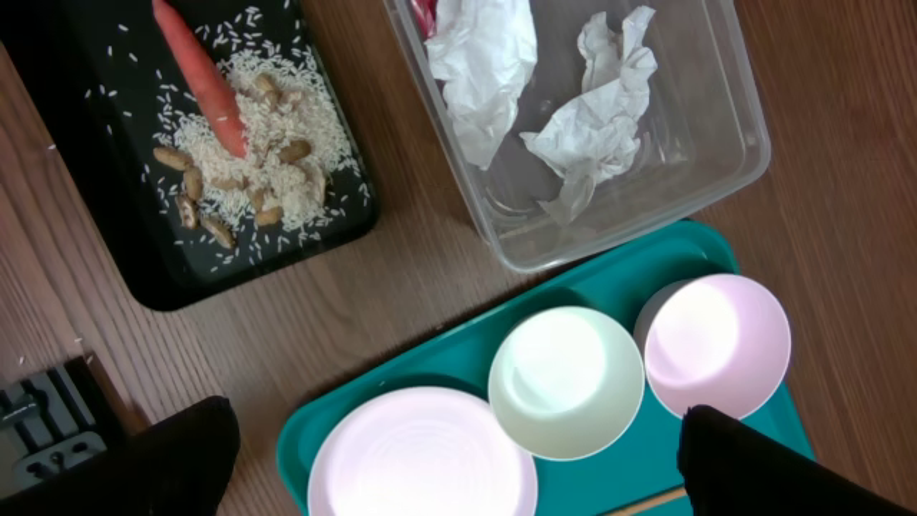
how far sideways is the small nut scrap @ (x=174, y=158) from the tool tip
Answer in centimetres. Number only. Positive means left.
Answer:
21.3
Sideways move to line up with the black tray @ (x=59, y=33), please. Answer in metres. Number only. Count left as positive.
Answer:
0.286
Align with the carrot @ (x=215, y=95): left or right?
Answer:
left
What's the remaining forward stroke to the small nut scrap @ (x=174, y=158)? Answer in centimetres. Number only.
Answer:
26.9
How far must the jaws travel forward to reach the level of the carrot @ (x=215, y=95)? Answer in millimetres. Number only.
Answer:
267
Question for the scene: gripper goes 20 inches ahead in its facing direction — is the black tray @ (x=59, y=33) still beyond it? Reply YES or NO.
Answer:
NO
